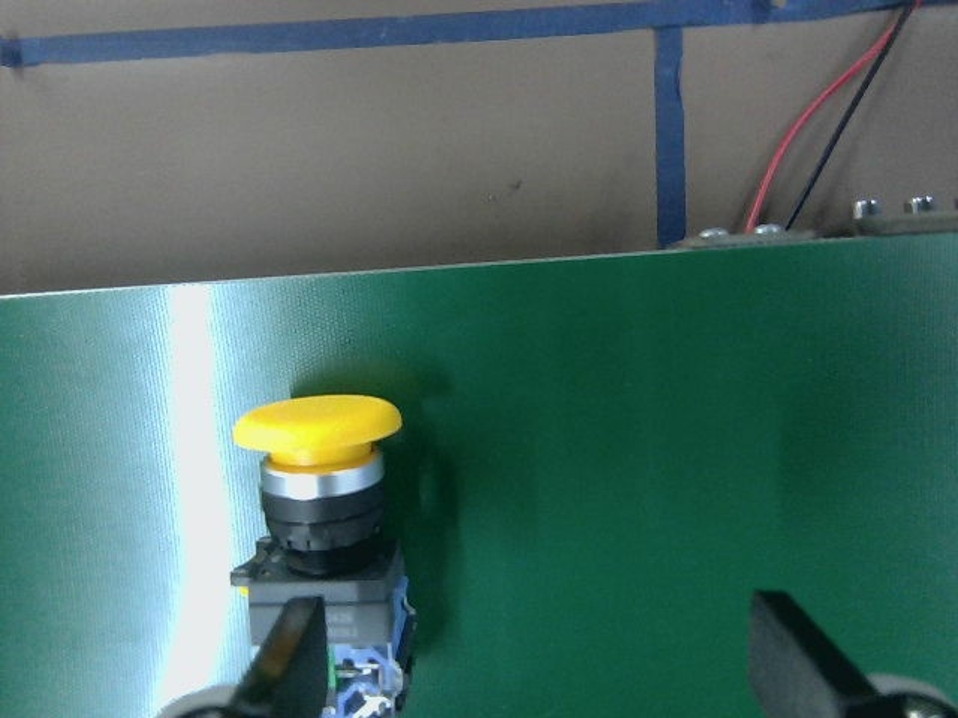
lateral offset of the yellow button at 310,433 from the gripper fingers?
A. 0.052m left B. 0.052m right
A
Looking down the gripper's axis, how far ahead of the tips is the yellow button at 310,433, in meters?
0.009m
